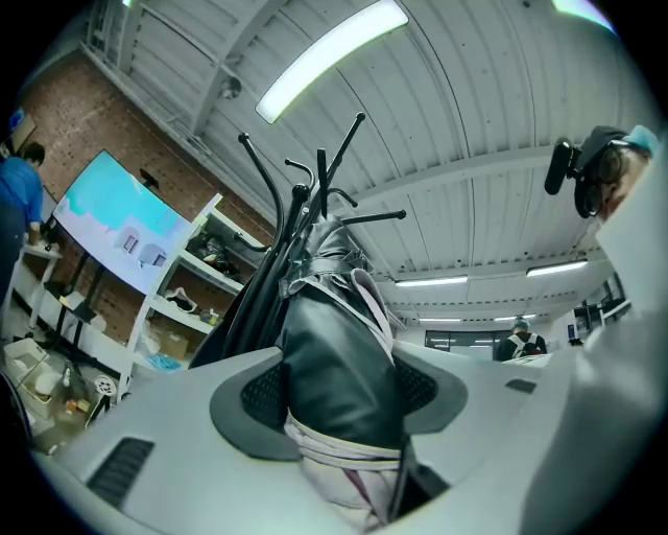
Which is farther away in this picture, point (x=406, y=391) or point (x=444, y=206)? I think point (x=444, y=206).
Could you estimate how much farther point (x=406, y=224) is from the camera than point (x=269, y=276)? About 179 cm.
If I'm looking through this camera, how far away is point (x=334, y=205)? I'd estimate 201 cm.
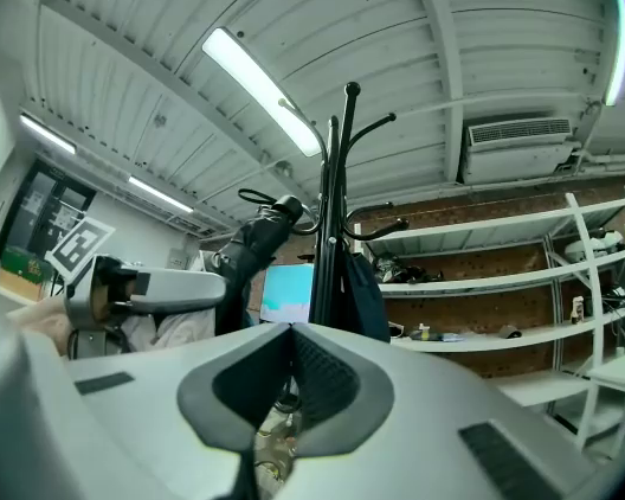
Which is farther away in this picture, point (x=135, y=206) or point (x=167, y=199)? I think point (x=135, y=206).
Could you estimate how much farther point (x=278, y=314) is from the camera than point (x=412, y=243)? About 47 cm.
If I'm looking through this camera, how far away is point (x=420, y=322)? I'd estimate 163 cm.
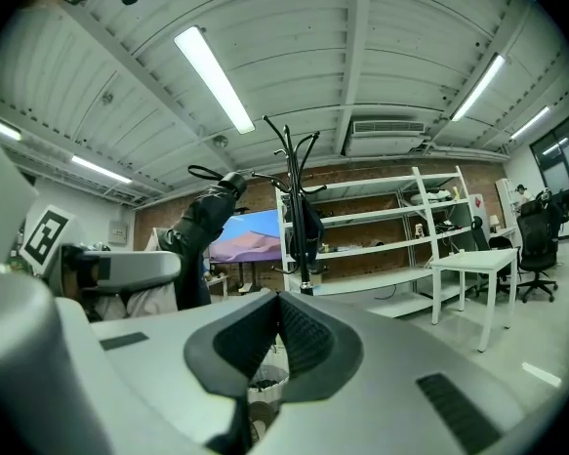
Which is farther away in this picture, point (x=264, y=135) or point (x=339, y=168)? I think point (x=339, y=168).
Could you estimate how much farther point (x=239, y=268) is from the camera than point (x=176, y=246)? About 209 cm.
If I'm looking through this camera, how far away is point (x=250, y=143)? I'd estimate 222 cm.
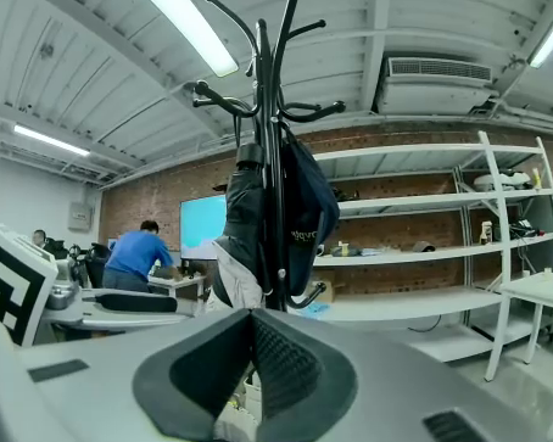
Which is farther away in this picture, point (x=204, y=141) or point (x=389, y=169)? I think point (x=204, y=141).
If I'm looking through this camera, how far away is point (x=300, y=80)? I'd estimate 177 cm.
